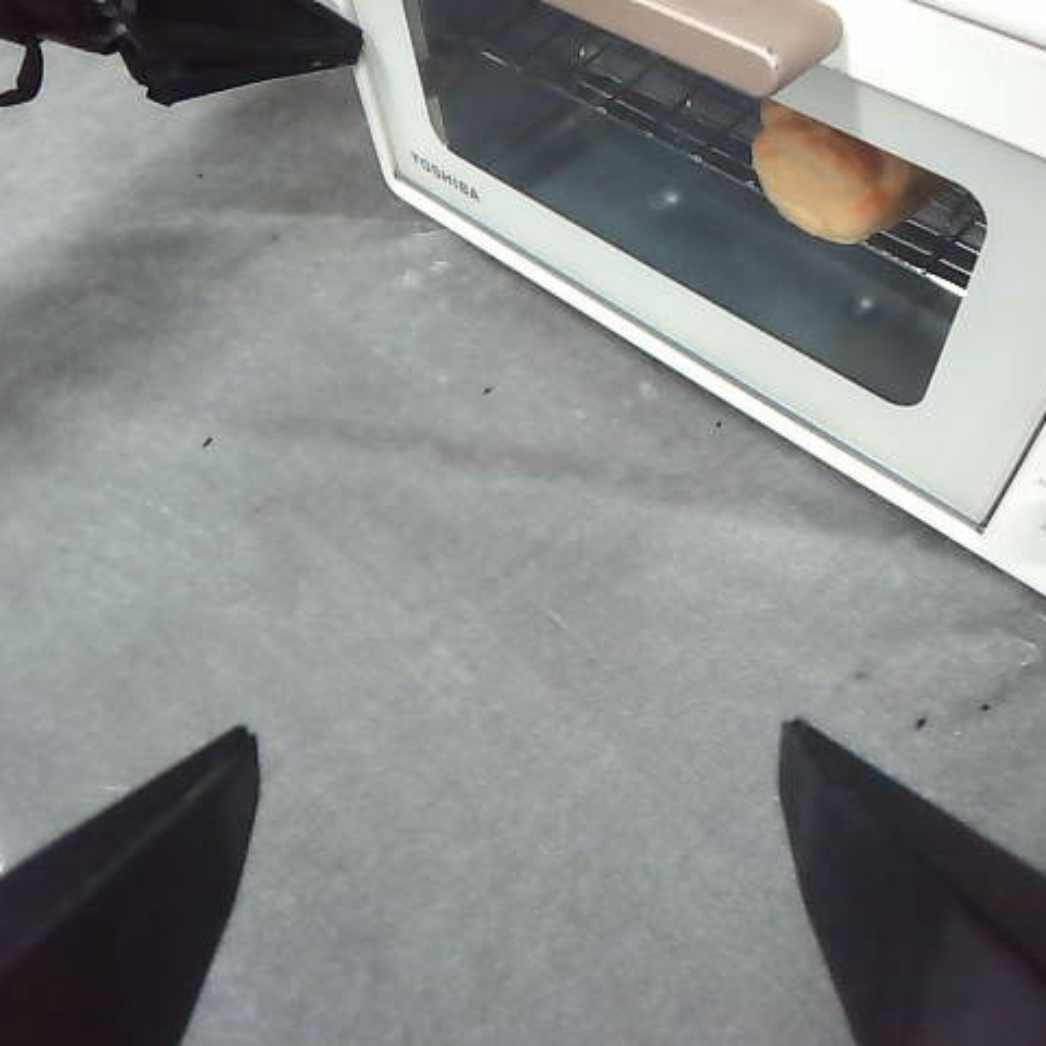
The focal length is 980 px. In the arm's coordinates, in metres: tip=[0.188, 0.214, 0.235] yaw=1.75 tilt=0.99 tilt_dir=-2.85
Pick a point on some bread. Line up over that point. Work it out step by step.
Bread: at (844, 190)
Where the gripper would land: (625, 1024)
Offset right in the image ≈ 0.083 m
Offset up in the image ≈ 0.199 m
Image right, in the arm's axes = (cos(yaw), sin(yaw)) = (cos(1.75), sin(1.75)) = (-0.178, 0.984)
Image up, in the arm's axes = (-sin(yaw), cos(yaw)) = (-0.984, -0.178)
Move = offset right × image right + offset up × image up = 0.083 × (-0.178, 0.984) + 0.199 × (-0.984, -0.178) = (-0.211, 0.046) m
Goal = tip + move = (0.188, 0.214) + (-0.211, 0.046) = (-0.023, 0.260) m
Distance to move = √((-0.211)² + 0.046²) = 0.216 m
Lined up before moving (within 0.02 m)? 0.216 ≥ 0.02, so no
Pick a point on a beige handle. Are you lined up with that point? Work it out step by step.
Beige handle: at (752, 44)
Where the gripper would land: (625, 1024)
Offset right in the image ≈ 0.051 m
Offset up in the image ≈ 0.173 m
Image right, in the arm's axes = (cos(yaw), sin(yaw)) = (cos(1.75), sin(1.75)) = (-0.178, 0.984)
Image up, in the arm's axes = (-sin(yaw), cos(yaw)) = (-0.984, -0.178)
Move = offset right × image right + offset up × image up = 0.051 × (-0.178, 0.984) + 0.173 × (-0.984, -0.178) = (-0.179, 0.019) m
Goal = tip + move = (0.188, 0.214) + (-0.179, 0.019) = (0.009, 0.233) m
Distance to move = √((-0.179)² + 0.019²) = 0.180 m
Lined up (within 0.02 m)? 0.180 ≥ 0.02, so no
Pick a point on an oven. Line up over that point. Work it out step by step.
Oven: at (986, 358)
Where the gripper would land: (625, 1024)
Offset right in the image ≈ 0.116 m
Offset up in the image ≈ 0.150 m
Image right, in the arm's axes = (cos(yaw), sin(yaw)) = (cos(1.75), sin(1.75)) = (-0.178, 0.984)
Image up, in the arm's axes = (-sin(yaw), cos(yaw)) = (-0.984, -0.178)
Move = offset right × image right + offset up × image up = 0.116 × (-0.178, 0.984) + 0.150 × (-0.984, -0.178) = (-0.168, 0.087) m
Goal = tip + move = (0.188, 0.214) + (-0.168, 0.087) = (0.020, 0.301) m
Distance to move = √((-0.168)² + 0.087²) = 0.189 m
Lined up before moving (within 0.02 m)? 0.189 ≥ 0.02, so no
